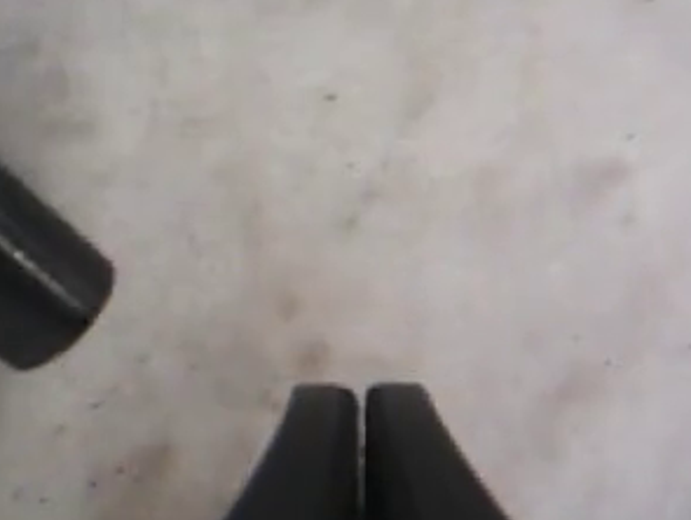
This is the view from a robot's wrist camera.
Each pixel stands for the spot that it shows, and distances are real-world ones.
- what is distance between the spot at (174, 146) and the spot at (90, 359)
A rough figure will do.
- roughly 32 mm
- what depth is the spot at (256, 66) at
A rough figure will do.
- roughly 159 mm
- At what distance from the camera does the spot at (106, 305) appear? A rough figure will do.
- roughly 161 mm
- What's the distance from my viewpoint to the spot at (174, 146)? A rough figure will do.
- roughly 158 mm
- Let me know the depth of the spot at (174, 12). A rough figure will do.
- roughly 152 mm
